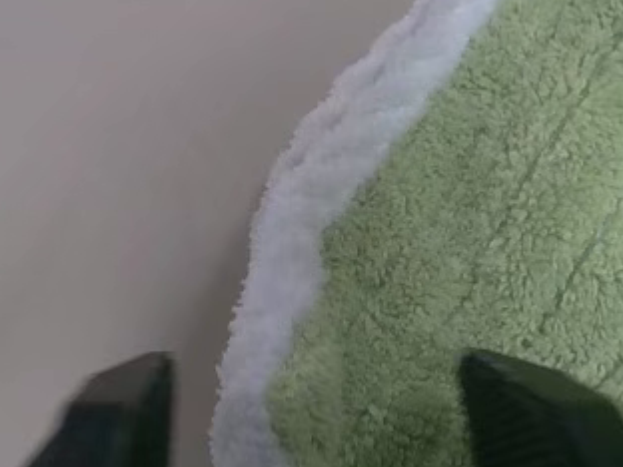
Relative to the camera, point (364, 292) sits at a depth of 0.11 m.
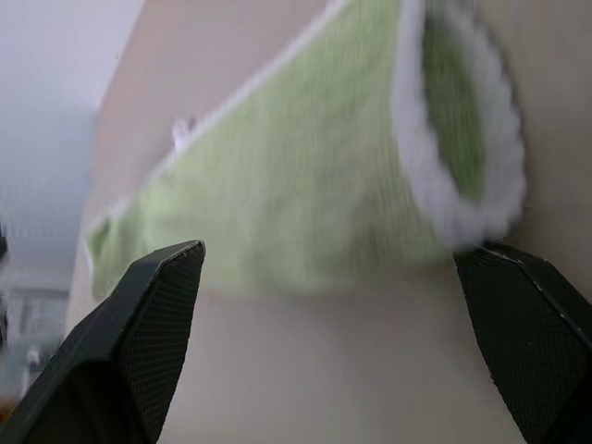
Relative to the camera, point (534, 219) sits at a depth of 0.09 m.
